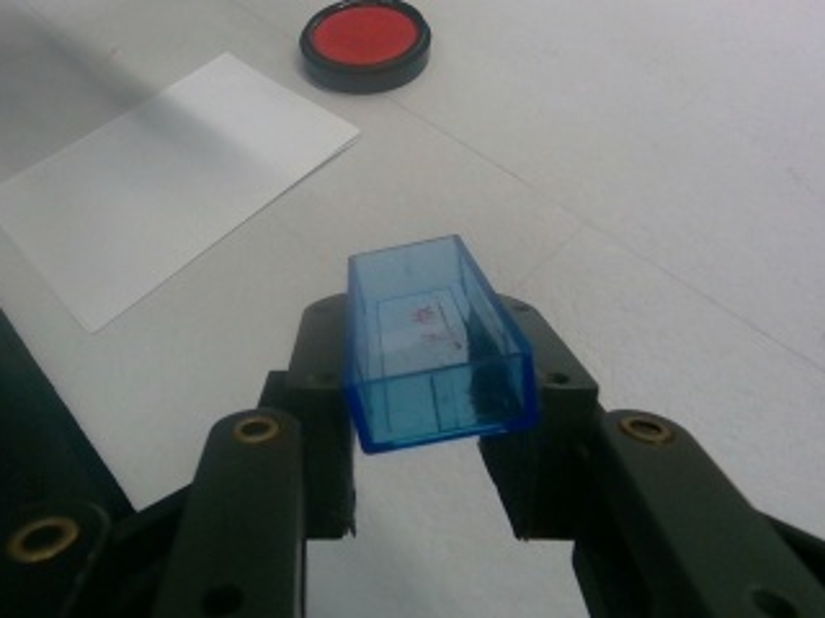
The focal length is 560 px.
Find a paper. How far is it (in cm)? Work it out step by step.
Position in the image: (114, 212)
Edges: (34, 267), (280, 88)
Size in pixels = sqrt((280 - 34)^2 + (267 - 88)^2) = 304 px
Actual size ≈ 14.7 cm
Depth = focal length * actual size / size in pixels = 560 * 14.7 / 304 = 27.1 cm
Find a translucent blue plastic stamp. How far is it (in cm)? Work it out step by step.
Position in the image: (439, 384)
Edges: (350, 354), (518, 327)
Size in pixels = sqrt((518 - 350)^2 + (354 - 327)^2) = 170 px
Actual size ≈ 2.4 cm
Depth = focal length * actual size / size in pixels = 560 * 2.4 / 170 = 7.9 cm
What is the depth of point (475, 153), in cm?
26.0
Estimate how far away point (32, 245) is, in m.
0.24
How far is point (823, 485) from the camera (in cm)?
17.3
